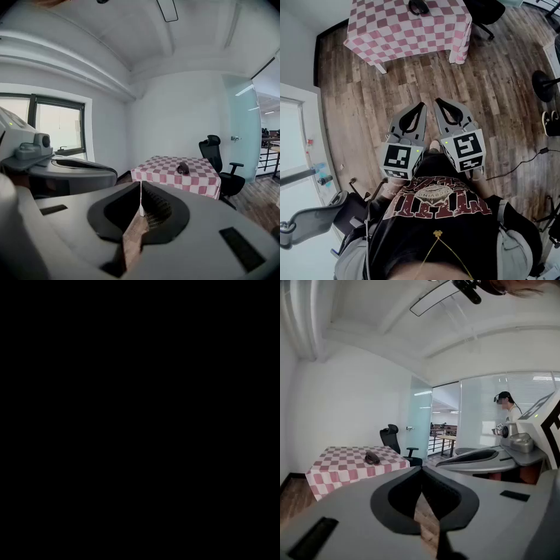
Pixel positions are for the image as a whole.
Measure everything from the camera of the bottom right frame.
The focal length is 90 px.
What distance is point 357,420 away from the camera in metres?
1.421

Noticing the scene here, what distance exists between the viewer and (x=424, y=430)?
100.56 inches

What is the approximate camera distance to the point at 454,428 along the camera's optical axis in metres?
3.199

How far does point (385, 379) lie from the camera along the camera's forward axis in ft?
5.755

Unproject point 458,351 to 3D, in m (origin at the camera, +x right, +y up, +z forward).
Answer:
(1.104, 2.001, 2.124)

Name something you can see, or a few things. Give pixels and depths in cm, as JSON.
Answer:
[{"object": "telephone", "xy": [371, 457], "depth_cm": 67.4}, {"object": "table", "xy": [345, 468], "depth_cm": 46.7}]

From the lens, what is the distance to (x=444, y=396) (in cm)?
293.3

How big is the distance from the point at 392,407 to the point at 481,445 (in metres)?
2.144

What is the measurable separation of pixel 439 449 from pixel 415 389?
2654mm

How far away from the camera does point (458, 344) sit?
6.792ft

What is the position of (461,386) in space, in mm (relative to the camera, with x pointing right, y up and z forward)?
(1055, 855, 2104)

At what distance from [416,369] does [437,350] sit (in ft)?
3.191

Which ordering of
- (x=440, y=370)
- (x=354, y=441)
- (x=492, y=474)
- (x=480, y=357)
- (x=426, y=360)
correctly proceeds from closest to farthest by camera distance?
1. (x=492, y=474)
2. (x=354, y=441)
3. (x=480, y=357)
4. (x=440, y=370)
5. (x=426, y=360)

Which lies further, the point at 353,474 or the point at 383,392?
the point at 383,392

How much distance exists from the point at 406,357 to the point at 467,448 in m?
2.838

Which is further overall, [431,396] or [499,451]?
[431,396]

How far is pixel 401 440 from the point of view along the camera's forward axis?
2046 mm

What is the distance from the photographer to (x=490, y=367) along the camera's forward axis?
5.156 ft
